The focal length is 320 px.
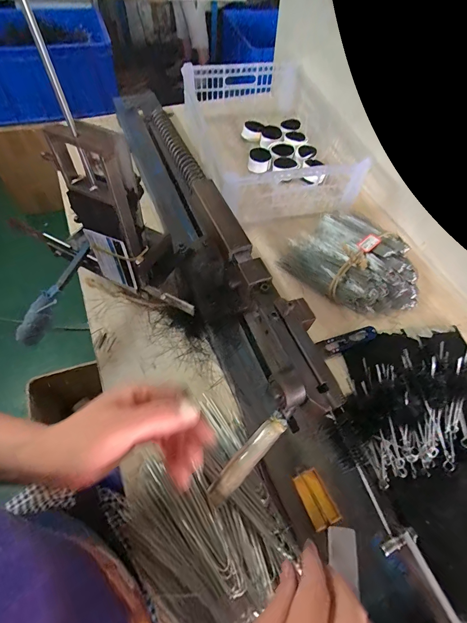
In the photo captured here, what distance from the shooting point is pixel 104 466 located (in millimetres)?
239

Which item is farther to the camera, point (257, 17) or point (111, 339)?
point (257, 17)

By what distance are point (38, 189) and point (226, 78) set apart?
0.89 metres

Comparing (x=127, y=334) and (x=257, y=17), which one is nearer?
(x=127, y=334)

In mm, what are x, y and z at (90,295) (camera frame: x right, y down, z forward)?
(-230, -26, 509)

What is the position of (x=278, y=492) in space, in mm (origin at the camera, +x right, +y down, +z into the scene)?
(49, 199, 348)

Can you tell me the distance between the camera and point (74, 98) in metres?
1.20

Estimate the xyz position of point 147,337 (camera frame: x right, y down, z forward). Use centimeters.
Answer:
(-12.9, 3.9, 47.4)

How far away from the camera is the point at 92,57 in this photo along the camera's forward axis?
3.555ft

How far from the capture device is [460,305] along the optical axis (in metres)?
0.53

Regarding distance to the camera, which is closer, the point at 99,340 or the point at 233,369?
the point at 233,369

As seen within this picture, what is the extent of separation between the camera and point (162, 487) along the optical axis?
14.11 inches

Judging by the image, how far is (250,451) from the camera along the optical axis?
0.28 metres

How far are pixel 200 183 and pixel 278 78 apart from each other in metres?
0.49

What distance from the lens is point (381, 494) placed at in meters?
0.37

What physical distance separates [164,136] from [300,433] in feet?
1.59

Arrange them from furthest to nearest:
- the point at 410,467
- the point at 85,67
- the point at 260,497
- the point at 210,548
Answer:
1. the point at 85,67
2. the point at 410,467
3. the point at 260,497
4. the point at 210,548

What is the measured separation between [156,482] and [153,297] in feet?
0.77

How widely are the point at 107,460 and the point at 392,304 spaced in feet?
1.52

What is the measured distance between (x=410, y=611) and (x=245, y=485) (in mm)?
180

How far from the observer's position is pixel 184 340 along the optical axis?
1.557 ft

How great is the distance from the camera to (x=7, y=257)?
1220 mm

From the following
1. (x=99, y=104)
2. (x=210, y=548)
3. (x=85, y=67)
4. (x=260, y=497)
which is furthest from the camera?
(x=99, y=104)
